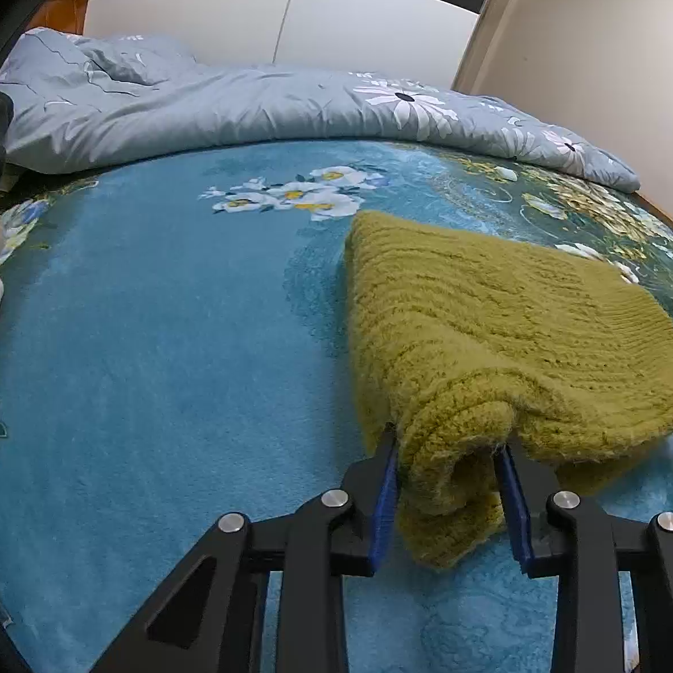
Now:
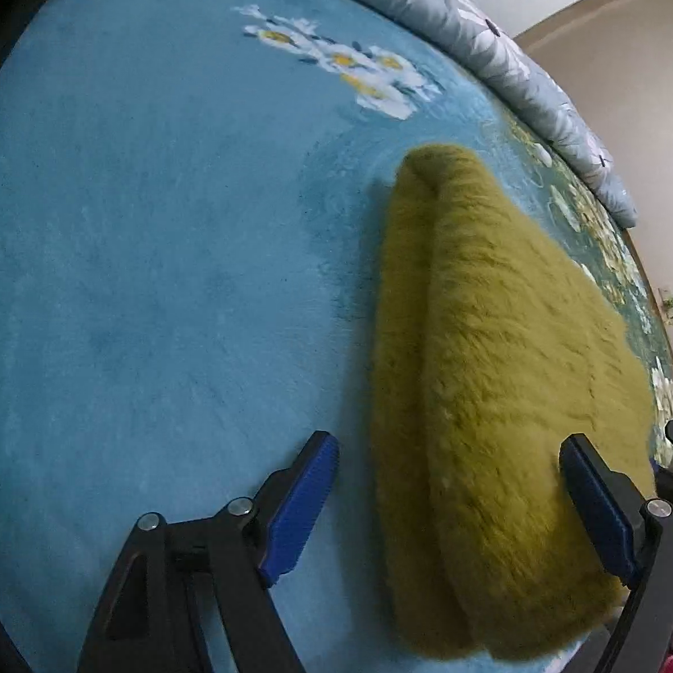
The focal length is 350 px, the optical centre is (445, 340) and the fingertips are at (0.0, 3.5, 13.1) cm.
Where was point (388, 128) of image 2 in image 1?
[343, 226]
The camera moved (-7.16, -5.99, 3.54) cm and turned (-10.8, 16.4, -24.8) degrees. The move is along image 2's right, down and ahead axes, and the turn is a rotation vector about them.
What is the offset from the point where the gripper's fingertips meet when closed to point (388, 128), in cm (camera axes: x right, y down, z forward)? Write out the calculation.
Same point in image 1: (343, 226)
Lens distortion: noticeable, but triangulation still works here
Corrected for the turn = (343, 226) rotated by (10.8, -16.4, 24.8) degrees = (297, 64)
Parallax in x = 297 − 388 = -91 px
Pixels from centre = 297 − 445 = -148 px
Depth = (focal length × move right − pixels from centre × move ahead) / parallax = (350 × (-7.16) − (-148) × 3.54) / (-91) = (-2506 − (-523.92)) / (-91) = -1982.08 / (-91) = 21.8 cm
Right of the camera ≈ -4.2 cm
Down from the camera ≈ -15.3 cm
Offset = (right, down, depth) − fingertips = (-4.2, -15.3, 21.8) − (0.0, 3.5, 13.1) = (-4.2, -18.8, 8.7) cm
Would the fingertips close on that exact spot? no
